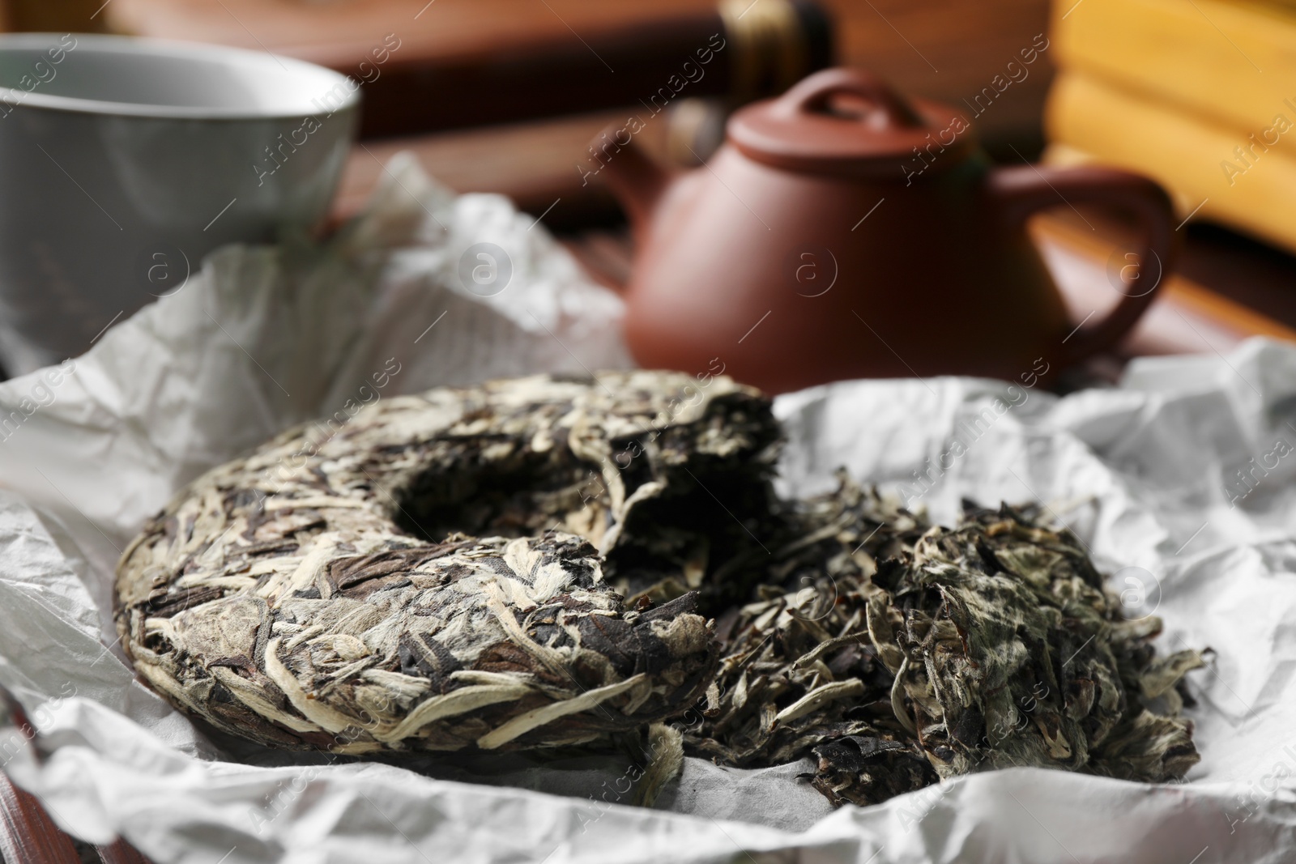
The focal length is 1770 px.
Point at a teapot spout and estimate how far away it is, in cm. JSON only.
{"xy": [630, 175], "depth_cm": 46.4}
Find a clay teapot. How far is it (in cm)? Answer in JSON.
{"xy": [859, 248], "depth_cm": 42.1}
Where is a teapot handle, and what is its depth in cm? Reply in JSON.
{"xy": [1095, 190], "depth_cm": 42.6}
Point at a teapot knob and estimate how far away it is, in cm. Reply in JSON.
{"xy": [848, 86], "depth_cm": 43.4}
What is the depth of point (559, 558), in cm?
32.3
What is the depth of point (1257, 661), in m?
0.358
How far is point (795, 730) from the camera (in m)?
0.331
